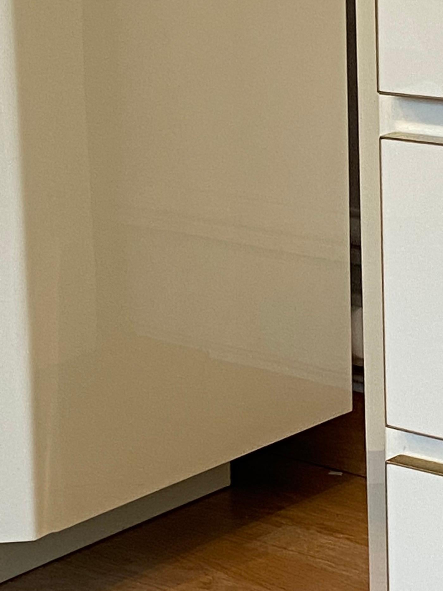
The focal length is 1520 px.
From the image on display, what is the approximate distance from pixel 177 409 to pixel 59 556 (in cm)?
18

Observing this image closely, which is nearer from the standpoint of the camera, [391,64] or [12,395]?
[391,64]

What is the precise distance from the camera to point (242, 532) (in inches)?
57.4

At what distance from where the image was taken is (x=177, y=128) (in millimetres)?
1296

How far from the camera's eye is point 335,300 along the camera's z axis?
1.46m

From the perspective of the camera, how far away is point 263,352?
4.66 feet

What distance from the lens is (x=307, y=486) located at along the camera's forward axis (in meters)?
1.57

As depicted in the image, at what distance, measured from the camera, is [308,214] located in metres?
1.42

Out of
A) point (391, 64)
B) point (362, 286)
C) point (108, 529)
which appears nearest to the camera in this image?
point (391, 64)

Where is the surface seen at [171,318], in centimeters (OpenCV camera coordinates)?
(-4, 2, 133)

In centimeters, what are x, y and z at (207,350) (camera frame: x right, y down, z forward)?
(-1, 5, 137)

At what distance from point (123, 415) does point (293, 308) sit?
8.4 inches

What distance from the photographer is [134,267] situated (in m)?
1.29

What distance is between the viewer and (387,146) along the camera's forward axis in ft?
2.89

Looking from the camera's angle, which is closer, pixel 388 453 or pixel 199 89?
pixel 388 453

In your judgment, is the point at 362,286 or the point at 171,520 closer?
the point at 362,286

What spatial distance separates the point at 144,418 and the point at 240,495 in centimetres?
25

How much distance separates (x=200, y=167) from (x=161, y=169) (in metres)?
0.04

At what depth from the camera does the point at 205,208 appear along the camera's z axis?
1.33m

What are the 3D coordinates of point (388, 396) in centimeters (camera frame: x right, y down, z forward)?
(10, 6, 92)

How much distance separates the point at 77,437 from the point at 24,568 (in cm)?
18

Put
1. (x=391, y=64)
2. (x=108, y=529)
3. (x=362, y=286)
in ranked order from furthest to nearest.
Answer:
1. (x=108, y=529)
2. (x=362, y=286)
3. (x=391, y=64)

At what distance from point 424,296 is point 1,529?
1.70 ft
